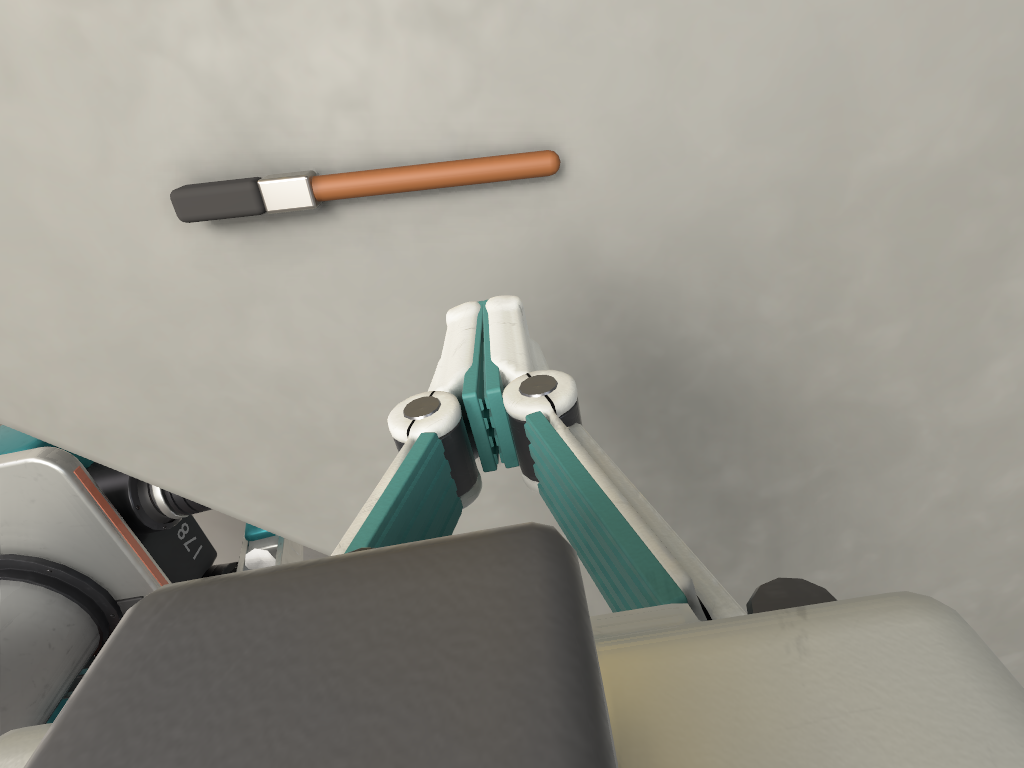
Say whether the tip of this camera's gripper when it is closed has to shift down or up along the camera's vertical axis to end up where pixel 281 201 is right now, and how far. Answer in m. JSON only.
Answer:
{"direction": "up", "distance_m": 0.078}

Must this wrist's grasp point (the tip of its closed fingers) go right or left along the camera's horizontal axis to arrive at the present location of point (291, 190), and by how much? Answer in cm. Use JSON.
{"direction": "left", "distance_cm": 9.8}

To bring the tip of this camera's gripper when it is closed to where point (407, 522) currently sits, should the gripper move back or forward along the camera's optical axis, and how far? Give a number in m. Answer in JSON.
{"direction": "back", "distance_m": 0.066}

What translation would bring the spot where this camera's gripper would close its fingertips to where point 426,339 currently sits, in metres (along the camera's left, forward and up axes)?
(0.043, 0.150, 0.016)

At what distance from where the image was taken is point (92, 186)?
0.28m

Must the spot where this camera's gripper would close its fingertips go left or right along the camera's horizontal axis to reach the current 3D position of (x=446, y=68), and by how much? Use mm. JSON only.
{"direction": "left", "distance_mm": 24}

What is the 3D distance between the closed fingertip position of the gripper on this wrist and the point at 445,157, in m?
0.15

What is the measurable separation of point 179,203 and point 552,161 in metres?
0.18

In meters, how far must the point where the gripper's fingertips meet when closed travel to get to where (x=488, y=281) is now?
0.14

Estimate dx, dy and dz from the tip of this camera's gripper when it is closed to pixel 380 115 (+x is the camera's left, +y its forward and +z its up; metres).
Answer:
(0.056, 0.091, 0.118)

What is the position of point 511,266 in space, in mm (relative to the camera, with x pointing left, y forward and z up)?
(0, 302, 64)

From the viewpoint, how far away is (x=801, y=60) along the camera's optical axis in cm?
25.7

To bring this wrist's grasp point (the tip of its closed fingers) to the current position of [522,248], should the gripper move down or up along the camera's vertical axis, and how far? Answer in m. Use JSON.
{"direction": "up", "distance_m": 0.063}

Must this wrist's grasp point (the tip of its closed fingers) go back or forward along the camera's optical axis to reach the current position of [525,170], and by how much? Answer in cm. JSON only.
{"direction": "forward", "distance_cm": 9.4}

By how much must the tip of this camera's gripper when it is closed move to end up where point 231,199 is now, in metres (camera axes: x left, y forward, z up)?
(0.126, 0.090, 0.078)

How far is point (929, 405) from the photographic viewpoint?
355 millimetres

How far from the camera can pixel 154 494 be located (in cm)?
68.0

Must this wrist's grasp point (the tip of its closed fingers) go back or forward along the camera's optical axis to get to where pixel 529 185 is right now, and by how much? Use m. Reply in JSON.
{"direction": "forward", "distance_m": 0.109}
